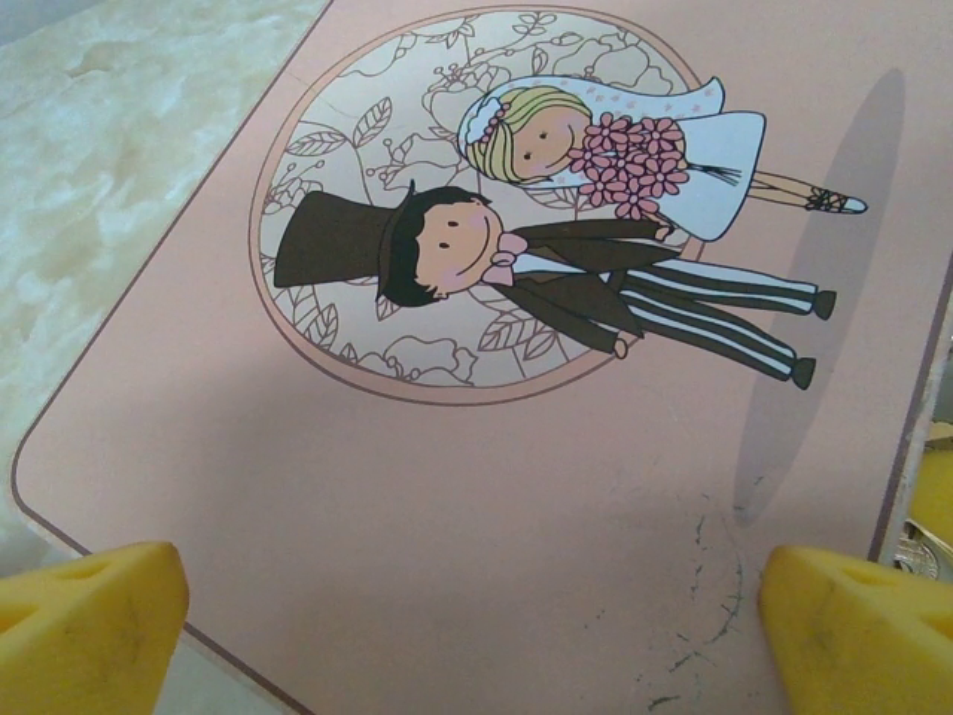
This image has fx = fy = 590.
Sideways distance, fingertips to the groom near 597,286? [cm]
Right by 4.6 centimeters.

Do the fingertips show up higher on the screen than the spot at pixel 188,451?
No.

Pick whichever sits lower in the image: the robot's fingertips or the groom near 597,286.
The robot's fingertips.

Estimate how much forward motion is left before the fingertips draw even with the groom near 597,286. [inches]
5.3 inches.

